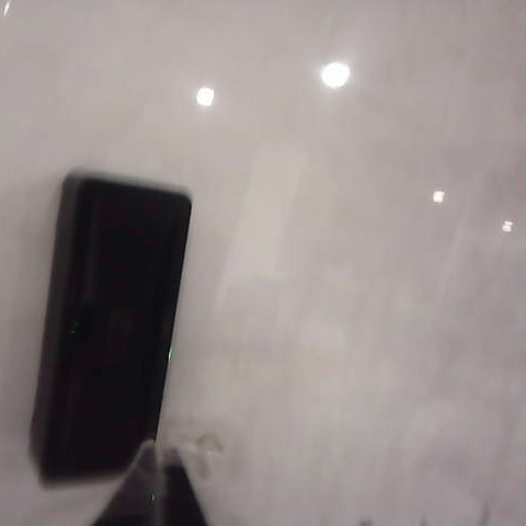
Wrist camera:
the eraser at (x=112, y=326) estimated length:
13.3 centimetres.
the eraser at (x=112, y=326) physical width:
5.6 centimetres.
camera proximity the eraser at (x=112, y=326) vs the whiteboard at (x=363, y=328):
The eraser.
